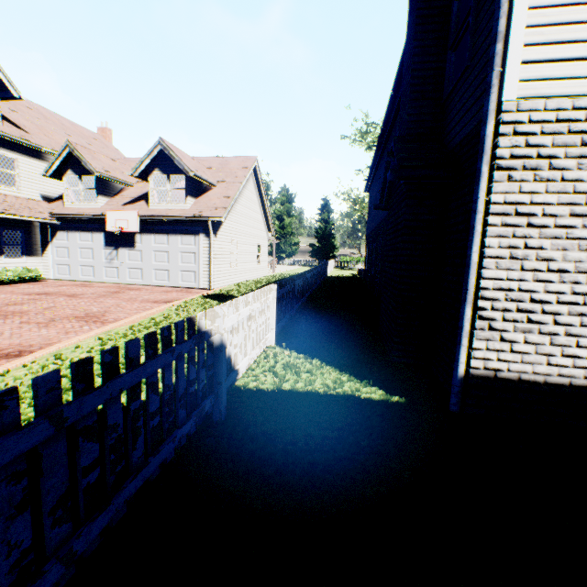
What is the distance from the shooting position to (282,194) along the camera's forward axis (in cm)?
5078

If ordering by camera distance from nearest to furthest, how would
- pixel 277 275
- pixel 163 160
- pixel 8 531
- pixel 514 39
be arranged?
1. pixel 8 531
2. pixel 514 39
3. pixel 163 160
4. pixel 277 275

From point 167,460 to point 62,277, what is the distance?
17.9 m

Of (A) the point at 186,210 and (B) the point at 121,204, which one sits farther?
(B) the point at 121,204

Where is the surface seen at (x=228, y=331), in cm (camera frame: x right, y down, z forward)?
(-85, 50, 387)

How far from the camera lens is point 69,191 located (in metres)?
15.8

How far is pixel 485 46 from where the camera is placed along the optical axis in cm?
356

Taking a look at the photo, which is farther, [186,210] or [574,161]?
[186,210]

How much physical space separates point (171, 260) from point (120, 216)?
314 cm

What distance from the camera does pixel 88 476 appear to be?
1761 mm

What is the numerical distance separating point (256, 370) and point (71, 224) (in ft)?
52.6

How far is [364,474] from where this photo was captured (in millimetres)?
2750

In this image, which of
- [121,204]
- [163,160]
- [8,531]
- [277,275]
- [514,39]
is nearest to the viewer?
[8,531]

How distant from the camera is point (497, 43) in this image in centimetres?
306

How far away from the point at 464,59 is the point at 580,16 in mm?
2317

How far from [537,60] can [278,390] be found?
16.0 ft

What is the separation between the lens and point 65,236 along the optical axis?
15719mm

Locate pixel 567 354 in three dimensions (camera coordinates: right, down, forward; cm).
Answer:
(304, 68, 326)

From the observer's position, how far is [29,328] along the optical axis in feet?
24.0

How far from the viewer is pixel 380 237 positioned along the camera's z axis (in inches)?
514

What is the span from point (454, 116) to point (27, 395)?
760 cm

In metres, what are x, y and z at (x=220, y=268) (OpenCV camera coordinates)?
(-3.77, -1.30, 15.17)

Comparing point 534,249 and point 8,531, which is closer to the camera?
point 8,531
